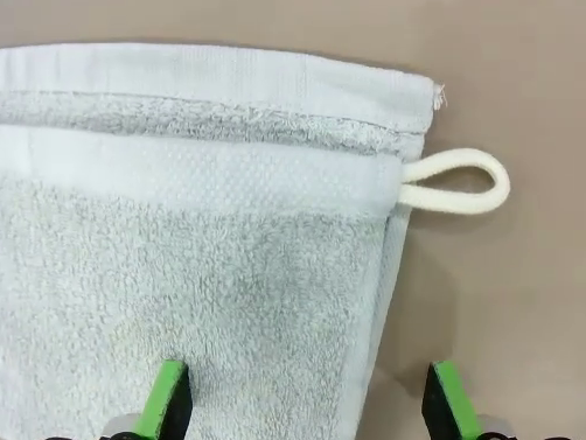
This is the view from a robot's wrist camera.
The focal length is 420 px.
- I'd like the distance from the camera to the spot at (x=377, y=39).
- 11.6 cm
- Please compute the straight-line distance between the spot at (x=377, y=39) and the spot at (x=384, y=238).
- 6.1 cm
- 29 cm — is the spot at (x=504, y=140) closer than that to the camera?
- yes
